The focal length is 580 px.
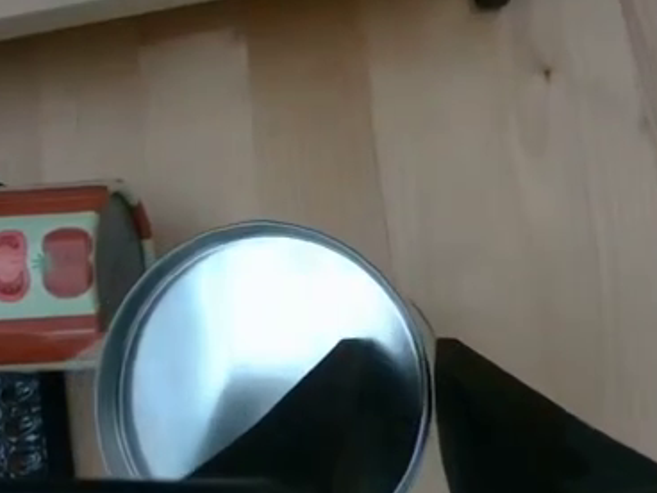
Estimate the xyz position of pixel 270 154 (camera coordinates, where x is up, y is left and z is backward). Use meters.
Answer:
(0.036, 0.022, -0.226)

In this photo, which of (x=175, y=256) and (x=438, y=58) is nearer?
(x=175, y=256)

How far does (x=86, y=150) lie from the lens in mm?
244

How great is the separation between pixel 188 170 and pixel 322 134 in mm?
56

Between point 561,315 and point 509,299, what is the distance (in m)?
0.018

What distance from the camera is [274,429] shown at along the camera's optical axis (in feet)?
0.227

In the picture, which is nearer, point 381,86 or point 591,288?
point 591,288

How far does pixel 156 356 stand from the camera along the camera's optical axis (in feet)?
0.398

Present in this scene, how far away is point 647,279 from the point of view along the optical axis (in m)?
0.190

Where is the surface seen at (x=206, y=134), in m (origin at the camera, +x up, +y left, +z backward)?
(0.045, 0.049, -0.234)

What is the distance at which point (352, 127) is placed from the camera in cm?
22.1

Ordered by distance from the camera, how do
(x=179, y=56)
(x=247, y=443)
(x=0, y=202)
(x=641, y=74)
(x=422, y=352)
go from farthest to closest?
(x=179, y=56), (x=641, y=74), (x=0, y=202), (x=422, y=352), (x=247, y=443)

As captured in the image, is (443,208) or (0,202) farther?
(443,208)

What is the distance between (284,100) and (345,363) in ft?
0.517

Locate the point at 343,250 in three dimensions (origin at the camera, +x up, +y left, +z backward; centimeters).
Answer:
(-0.1, -0.3, -11.4)

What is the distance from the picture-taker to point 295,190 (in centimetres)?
22.2

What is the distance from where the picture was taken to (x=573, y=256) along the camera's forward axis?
0.196 metres

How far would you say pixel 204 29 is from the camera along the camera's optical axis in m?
0.242

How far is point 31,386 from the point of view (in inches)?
8.38

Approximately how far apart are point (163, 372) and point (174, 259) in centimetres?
2.4

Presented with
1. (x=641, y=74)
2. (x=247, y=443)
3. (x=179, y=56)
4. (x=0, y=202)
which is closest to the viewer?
(x=247, y=443)

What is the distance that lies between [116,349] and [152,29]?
172 mm

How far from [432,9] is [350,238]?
0.309 feet
